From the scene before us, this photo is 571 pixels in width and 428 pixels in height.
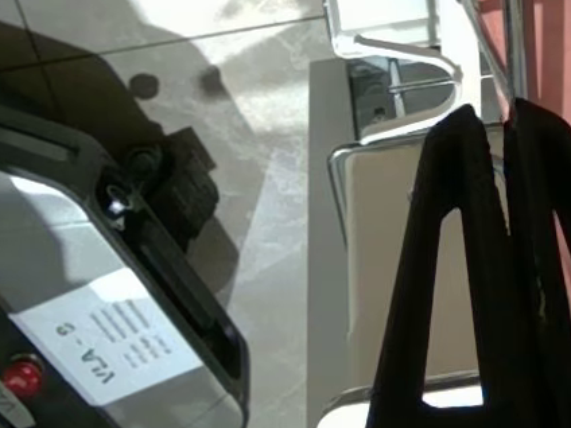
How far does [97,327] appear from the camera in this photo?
650 mm

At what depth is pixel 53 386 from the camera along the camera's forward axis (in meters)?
0.69

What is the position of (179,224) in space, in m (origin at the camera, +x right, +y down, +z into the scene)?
(-0.084, 0.008, 0.748)

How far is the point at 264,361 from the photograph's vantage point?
3.274ft

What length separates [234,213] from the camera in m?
0.89

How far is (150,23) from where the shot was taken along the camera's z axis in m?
0.79

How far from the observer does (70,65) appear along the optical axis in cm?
81.8

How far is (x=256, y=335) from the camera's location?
3.208ft

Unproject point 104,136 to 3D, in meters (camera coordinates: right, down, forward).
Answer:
(-0.164, -0.072, 0.851)

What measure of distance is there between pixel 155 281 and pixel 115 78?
0.26 m

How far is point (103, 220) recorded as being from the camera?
0.61 metres

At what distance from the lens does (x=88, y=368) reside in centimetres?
67.1

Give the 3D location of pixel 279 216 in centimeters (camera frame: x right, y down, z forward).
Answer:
(-0.4, 0.2, 89.6)
